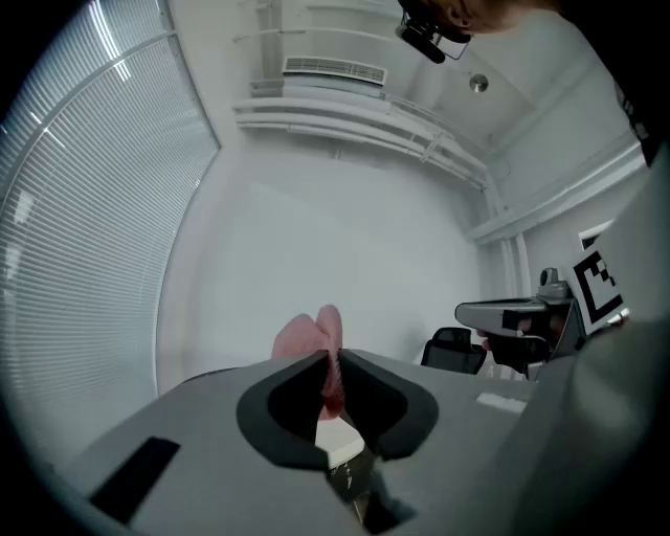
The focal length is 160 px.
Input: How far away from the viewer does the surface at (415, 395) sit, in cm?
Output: Roughly 4.5 cm from the viewpoint.
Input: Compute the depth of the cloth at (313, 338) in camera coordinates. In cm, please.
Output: Somewhere near 11.9 cm.
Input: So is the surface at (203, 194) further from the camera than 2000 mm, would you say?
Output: No.
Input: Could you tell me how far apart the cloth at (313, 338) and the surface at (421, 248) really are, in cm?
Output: Just about 154.7 cm.
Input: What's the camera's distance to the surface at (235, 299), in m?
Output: 1.114 m, roughly.
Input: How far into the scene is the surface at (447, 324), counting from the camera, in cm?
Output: Somewhere near 126.7 cm.
